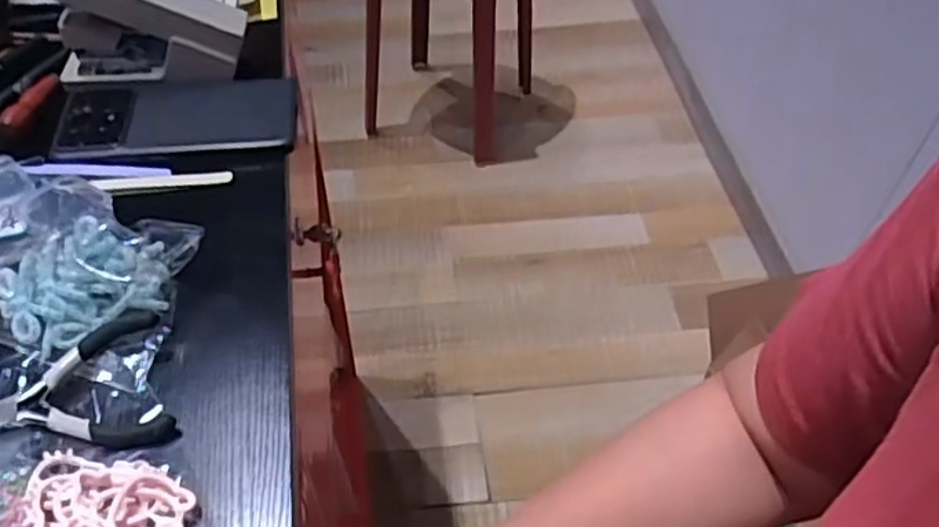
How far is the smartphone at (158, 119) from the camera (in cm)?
53.9
